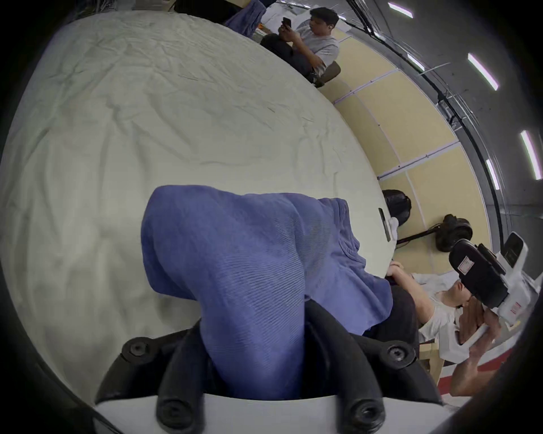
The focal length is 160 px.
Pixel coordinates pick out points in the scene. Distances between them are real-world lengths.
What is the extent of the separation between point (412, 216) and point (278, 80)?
1.393 m

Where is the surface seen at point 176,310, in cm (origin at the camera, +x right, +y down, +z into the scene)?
(-6.2, 6.0, 8.1)

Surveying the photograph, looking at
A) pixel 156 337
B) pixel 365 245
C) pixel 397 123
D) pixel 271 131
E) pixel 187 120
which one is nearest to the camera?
pixel 156 337

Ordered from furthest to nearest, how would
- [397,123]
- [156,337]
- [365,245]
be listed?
[397,123] → [365,245] → [156,337]

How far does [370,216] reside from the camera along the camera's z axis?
46.1 centimetres

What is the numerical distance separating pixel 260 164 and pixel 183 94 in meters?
0.129

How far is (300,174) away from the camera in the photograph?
9.11 inches

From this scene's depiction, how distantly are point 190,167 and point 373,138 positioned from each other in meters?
1.656

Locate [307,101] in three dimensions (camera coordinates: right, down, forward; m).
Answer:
(0.123, -0.400, 0.451)

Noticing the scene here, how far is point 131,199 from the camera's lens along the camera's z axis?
8.2 centimetres

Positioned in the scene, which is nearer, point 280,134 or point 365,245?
point 280,134

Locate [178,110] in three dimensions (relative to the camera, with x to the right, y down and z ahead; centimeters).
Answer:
(-9.6, -11.1, 12.3)

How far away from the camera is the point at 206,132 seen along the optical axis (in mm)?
141

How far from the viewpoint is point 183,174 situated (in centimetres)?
11.4

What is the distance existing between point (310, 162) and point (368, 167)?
0.792 m

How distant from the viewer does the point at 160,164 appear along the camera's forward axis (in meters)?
0.102

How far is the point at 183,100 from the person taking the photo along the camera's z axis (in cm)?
13.0

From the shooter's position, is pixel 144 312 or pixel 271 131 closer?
pixel 144 312

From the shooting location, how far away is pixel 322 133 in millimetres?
397

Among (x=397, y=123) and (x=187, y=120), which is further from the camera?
(x=397, y=123)

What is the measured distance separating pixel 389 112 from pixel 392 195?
34.35 inches

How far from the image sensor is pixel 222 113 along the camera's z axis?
0.164 meters

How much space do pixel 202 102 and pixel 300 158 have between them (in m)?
0.169
